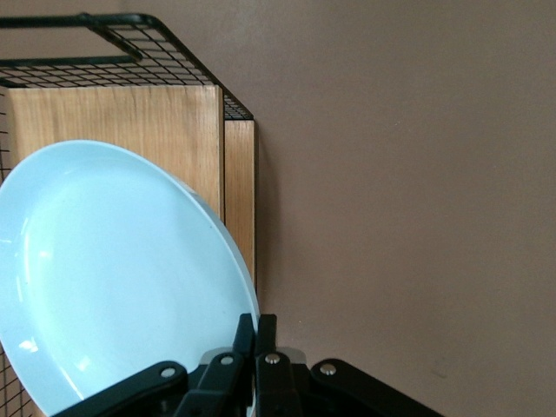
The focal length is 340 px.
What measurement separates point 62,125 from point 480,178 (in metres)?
0.398

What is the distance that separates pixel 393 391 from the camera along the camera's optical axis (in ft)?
0.320

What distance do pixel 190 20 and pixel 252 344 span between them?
36.6cm

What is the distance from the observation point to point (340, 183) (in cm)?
38.0

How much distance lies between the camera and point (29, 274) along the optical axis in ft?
0.621

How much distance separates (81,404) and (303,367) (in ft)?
0.228

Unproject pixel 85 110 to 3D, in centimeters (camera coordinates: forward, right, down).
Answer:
(22.9, -13.4, -6.8)

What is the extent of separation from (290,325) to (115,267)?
269 millimetres

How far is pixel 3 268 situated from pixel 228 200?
0.212 meters

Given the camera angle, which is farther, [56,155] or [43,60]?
[43,60]

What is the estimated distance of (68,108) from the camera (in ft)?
0.754

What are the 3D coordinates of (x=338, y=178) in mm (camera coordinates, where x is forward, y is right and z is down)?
(380, 66, -35)

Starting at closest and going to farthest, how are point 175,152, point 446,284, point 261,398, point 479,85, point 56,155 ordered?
point 261,398
point 56,155
point 175,152
point 479,85
point 446,284

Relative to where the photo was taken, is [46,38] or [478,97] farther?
[46,38]

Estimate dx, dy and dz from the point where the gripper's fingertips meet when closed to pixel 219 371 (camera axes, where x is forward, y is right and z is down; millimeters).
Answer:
(-54, -9, -7)

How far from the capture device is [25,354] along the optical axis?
7.36 inches

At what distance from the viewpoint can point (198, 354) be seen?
0.169 meters

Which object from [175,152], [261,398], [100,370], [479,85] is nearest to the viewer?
[261,398]

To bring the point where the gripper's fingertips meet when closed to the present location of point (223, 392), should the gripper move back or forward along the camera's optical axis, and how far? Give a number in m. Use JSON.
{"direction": "back", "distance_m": 0.070}

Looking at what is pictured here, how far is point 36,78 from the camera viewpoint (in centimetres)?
23.1

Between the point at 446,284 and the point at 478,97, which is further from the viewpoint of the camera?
the point at 446,284

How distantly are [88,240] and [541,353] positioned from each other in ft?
1.563

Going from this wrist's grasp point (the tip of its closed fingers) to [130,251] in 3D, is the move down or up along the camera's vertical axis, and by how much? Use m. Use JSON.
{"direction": "up", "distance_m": 0.038}

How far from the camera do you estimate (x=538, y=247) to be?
373 mm

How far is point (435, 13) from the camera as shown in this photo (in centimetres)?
35.2

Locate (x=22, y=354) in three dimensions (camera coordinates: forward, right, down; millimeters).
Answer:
(186, -144, 81)

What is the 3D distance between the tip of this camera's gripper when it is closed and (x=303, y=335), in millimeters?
259
